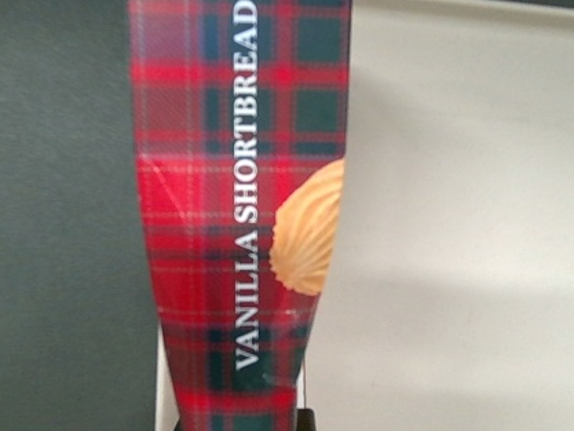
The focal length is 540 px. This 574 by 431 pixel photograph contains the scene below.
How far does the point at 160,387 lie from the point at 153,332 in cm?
2.6

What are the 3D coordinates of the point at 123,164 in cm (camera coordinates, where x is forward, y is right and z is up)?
(24.0, -7.3, 2.2)

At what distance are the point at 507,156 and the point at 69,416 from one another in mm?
242

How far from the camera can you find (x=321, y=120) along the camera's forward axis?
78mm

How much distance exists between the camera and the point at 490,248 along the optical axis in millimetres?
264

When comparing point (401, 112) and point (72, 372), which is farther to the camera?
point (401, 112)

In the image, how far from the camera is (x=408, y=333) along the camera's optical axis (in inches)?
10.21

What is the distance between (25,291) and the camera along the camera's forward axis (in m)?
0.235

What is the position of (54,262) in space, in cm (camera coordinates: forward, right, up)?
(23.6, -10.4, -2.1)

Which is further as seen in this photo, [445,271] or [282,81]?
[445,271]

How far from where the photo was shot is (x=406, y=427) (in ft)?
0.847

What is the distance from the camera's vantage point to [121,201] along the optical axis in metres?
0.240

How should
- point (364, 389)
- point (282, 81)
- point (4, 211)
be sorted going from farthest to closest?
1. point (364, 389)
2. point (4, 211)
3. point (282, 81)

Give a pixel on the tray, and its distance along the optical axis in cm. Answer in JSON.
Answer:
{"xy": [526, 267], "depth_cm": 26.7}

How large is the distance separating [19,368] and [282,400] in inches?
7.51

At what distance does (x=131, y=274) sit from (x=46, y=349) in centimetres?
5.1

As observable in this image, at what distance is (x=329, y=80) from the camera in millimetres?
78

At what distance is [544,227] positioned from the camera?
0.268 meters
